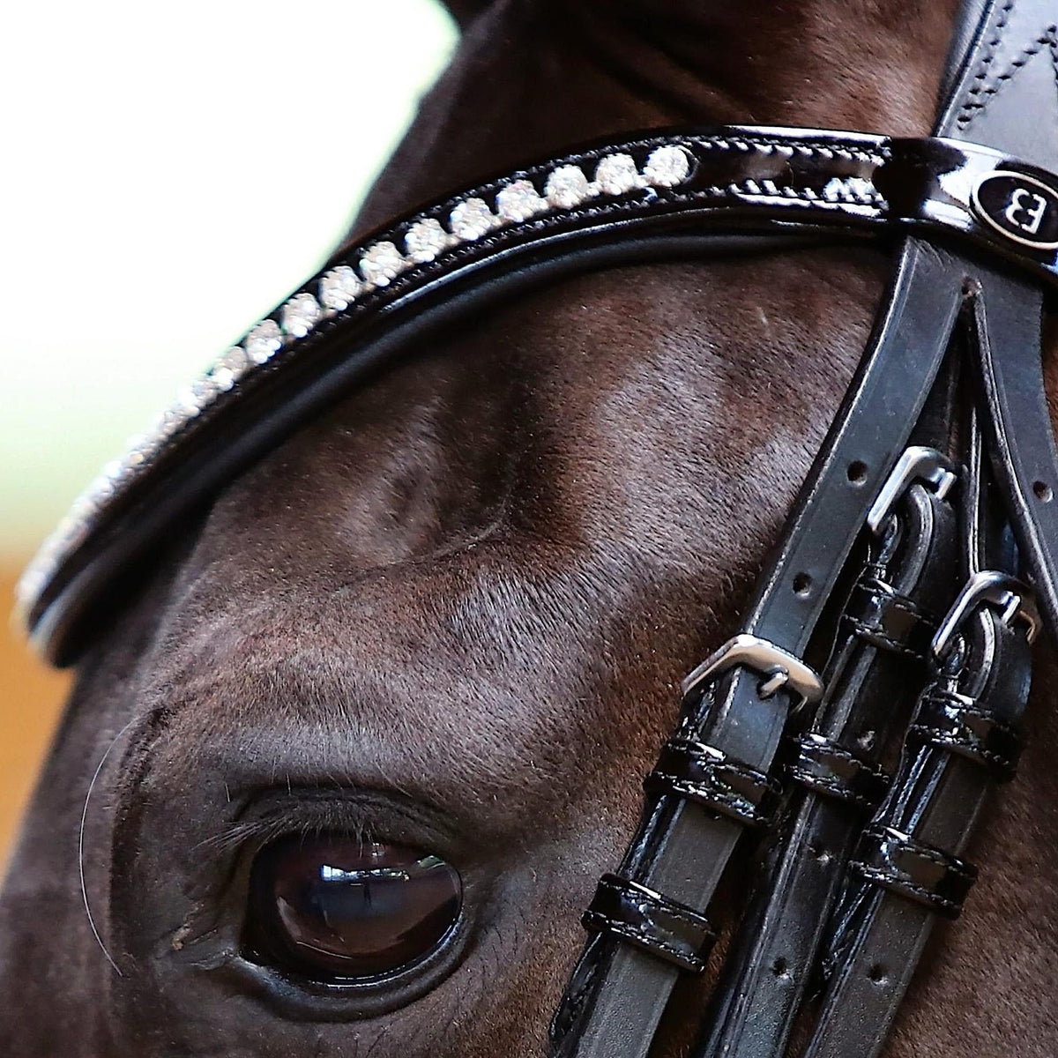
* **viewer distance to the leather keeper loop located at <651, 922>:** 349 millimetres
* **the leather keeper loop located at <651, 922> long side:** 22 millimetres
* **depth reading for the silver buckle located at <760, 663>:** 356 millimetres
